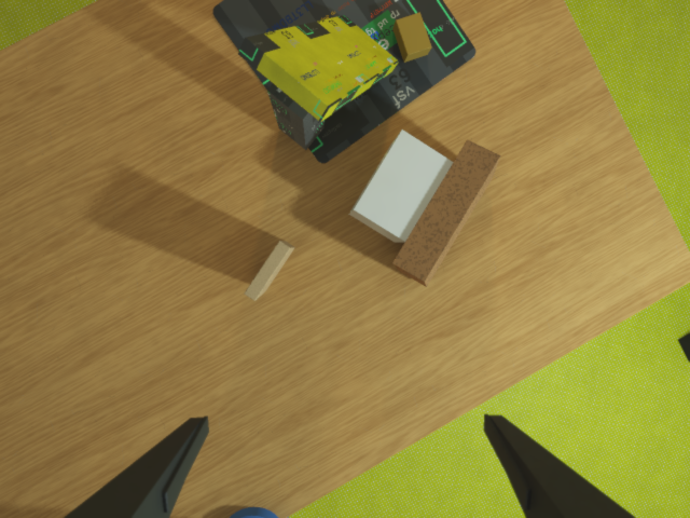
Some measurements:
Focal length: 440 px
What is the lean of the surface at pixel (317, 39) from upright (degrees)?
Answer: 39
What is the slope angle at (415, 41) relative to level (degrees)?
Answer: 0
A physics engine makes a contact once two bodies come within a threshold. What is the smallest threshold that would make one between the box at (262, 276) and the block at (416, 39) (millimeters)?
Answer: 287
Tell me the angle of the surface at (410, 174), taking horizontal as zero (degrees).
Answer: 0
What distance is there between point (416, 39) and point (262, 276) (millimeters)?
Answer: 364
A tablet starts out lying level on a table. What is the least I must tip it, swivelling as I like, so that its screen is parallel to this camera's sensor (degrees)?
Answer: 4
